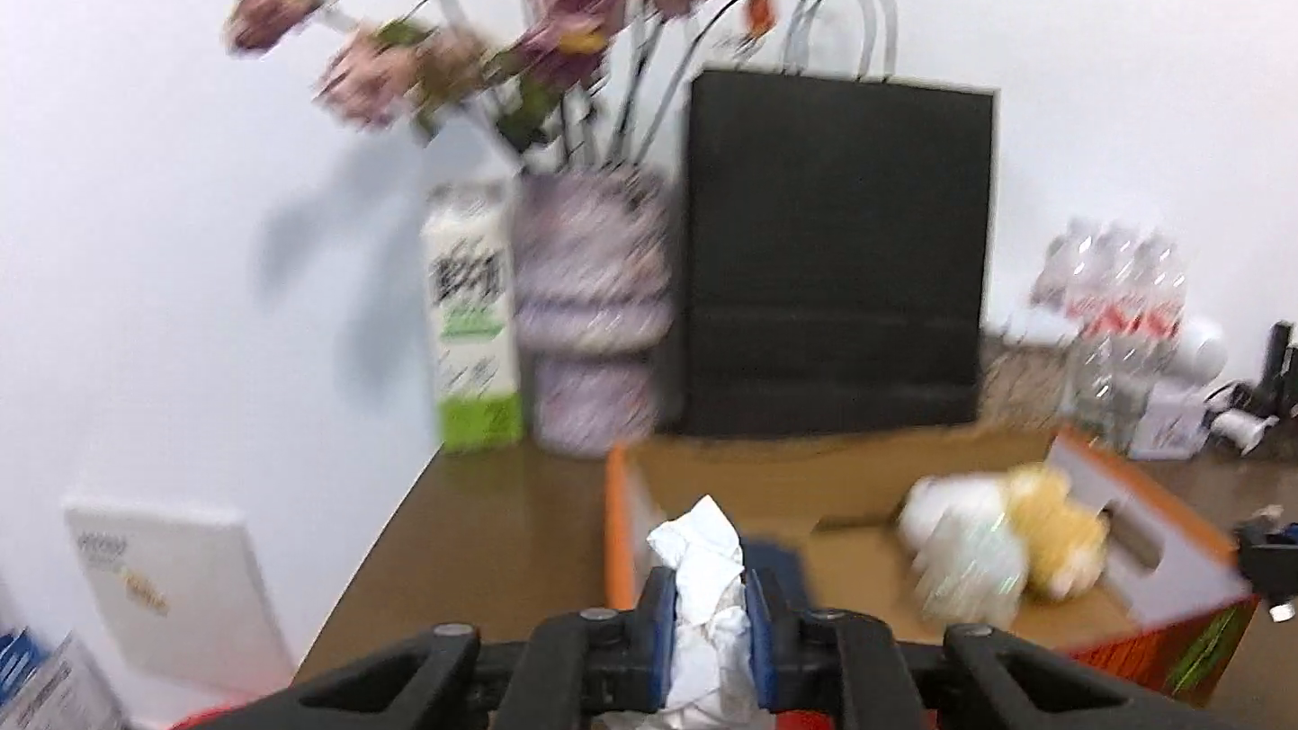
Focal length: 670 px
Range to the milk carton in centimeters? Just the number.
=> 51.7
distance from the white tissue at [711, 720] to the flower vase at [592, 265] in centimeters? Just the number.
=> 43.1
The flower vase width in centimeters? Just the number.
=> 13.1
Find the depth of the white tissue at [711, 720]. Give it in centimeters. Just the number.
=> 12.7
